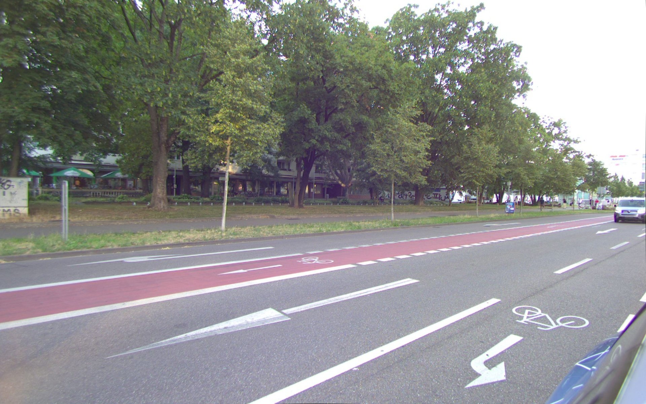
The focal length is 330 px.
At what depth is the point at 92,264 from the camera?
7200mm

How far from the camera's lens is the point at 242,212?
19.2 metres

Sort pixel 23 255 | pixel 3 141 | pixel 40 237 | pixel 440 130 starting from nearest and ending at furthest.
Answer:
pixel 23 255 < pixel 40 237 < pixel 3 141 < pixel 440 130

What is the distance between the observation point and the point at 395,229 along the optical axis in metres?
15.9

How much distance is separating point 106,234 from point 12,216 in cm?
483

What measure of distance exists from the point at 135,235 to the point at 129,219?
3.81m

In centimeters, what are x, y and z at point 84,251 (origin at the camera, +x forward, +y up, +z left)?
(848, -131, 594)

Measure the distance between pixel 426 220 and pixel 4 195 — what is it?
799 inches

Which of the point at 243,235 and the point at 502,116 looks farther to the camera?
the point at 502,116

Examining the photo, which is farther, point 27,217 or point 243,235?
point 27,217

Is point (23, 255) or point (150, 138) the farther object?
point (150, 138)

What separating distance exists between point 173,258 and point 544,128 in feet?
178

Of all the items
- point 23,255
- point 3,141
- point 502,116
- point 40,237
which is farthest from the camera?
point 502,116

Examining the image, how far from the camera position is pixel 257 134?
11.4 metres

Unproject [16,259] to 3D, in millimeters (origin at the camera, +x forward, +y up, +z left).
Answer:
(7661, -1343, 6939)

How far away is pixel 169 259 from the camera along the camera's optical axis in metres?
7.93

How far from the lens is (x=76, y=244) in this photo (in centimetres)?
872

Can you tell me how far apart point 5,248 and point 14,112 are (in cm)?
430

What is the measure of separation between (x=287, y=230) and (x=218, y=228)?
2707 mm

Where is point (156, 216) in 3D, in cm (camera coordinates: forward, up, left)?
(1545, -83, 750)

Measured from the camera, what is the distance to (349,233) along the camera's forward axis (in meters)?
13.9

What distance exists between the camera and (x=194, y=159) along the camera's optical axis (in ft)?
41.0

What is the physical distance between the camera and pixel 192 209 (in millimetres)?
18654
